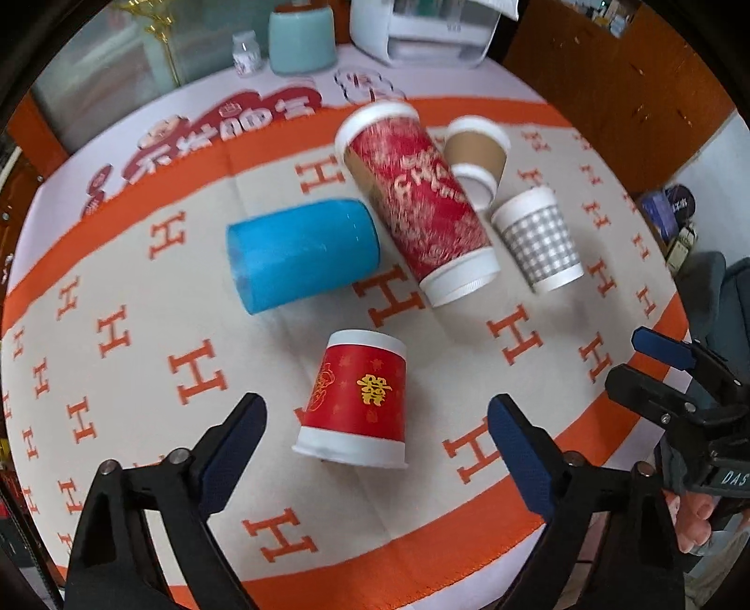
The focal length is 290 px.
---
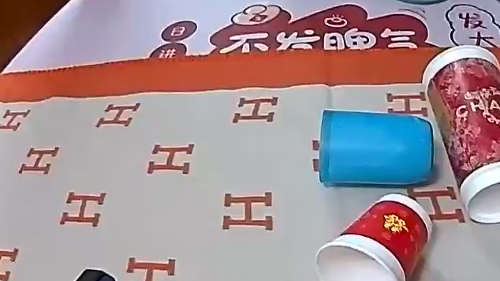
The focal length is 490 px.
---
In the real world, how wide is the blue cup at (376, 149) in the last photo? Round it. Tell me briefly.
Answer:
Something like 7 centimetres.
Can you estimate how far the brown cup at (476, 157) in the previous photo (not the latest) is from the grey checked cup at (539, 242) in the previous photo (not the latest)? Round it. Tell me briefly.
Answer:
My estimate is 10 centimetres.
